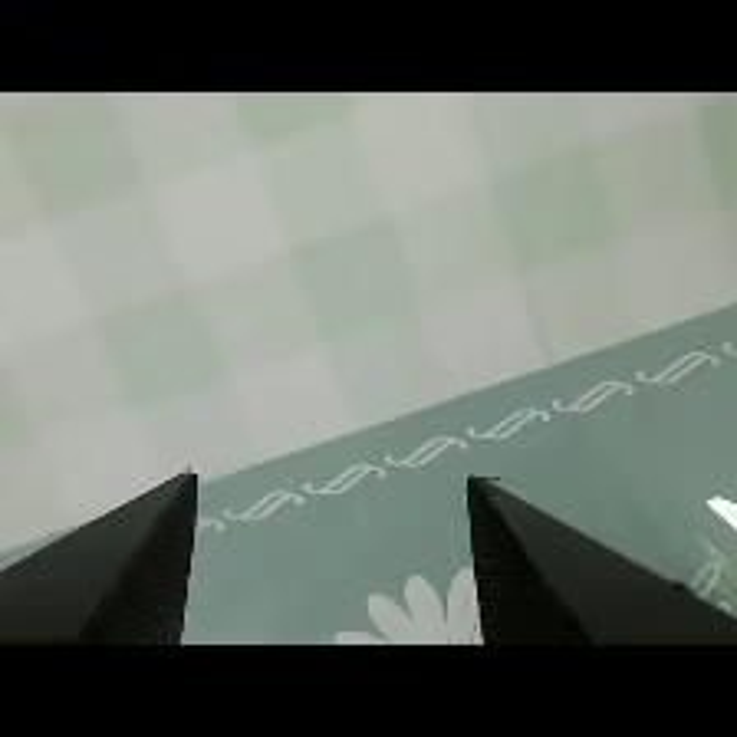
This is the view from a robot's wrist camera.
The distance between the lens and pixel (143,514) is 99 millimeters.
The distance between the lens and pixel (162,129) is 280 millimeters.
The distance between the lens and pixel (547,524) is 98 millimeters.
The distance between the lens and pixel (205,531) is 322 millimeters.
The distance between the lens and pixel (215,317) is 298 millimeters.
